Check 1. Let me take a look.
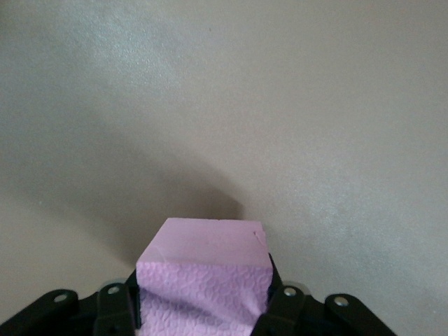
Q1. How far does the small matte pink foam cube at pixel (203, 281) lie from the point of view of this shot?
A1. 0.115 m.

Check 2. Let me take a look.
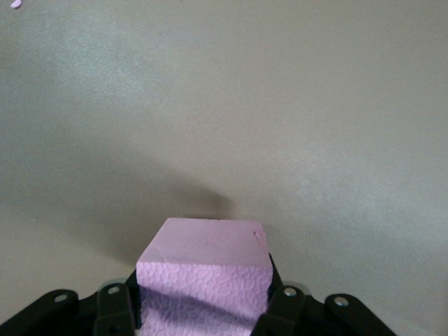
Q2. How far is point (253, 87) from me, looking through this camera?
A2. 0.197 m.

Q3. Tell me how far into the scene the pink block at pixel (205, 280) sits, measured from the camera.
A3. 0.115 m.

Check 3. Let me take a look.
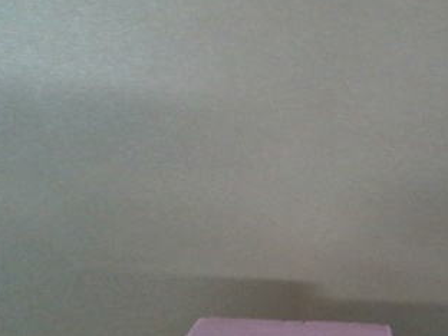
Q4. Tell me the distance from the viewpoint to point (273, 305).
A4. 0.232 m.

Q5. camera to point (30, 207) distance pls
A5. 0.247 m.

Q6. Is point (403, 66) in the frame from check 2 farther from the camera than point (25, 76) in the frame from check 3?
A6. No.

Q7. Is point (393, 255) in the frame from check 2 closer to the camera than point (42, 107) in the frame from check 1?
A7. No.

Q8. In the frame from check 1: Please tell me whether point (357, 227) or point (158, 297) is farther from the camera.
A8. Point (357, 227).

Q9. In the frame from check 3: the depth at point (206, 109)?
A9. 0.229 m.

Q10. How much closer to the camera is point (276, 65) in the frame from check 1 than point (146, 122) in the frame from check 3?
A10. 0.053 m.

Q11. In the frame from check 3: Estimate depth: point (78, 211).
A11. 0.243 m.

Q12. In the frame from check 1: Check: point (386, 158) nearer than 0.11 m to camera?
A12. No.

